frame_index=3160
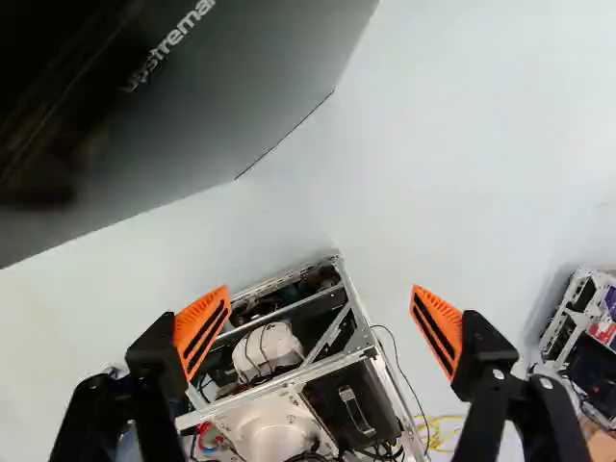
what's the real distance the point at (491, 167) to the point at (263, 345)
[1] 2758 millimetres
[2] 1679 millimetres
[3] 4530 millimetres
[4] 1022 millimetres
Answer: 4
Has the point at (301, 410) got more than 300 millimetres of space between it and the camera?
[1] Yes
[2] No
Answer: 1
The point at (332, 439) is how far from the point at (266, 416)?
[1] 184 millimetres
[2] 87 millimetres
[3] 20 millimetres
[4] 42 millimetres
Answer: 1
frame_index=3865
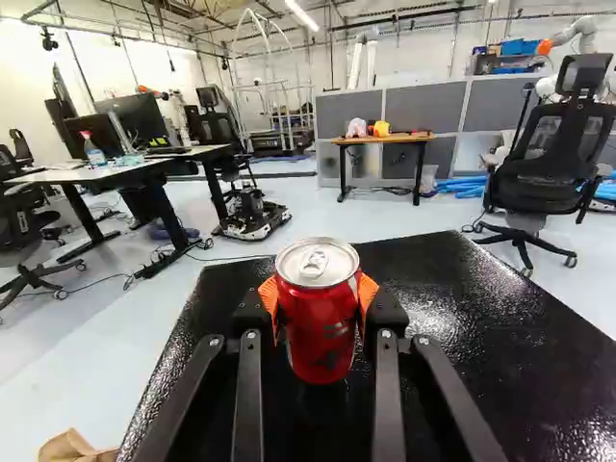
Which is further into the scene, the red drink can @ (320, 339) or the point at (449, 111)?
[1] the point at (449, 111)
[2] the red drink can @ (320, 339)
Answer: 1
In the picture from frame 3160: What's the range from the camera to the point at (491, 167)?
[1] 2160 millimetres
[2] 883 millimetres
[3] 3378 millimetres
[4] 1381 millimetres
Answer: 2
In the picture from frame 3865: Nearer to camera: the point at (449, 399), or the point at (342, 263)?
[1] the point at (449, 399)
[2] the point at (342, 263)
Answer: 1
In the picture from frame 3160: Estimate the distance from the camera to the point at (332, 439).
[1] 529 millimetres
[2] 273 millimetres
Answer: 1
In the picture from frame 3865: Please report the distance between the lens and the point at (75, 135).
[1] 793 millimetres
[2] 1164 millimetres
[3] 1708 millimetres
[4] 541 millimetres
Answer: 3
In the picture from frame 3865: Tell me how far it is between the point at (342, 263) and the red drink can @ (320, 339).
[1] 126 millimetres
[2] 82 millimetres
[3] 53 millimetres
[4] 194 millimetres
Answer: 3
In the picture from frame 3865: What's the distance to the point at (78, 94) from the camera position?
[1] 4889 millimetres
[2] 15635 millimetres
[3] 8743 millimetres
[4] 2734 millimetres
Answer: 1
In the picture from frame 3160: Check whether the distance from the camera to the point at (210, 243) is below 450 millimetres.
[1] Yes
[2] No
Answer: 2
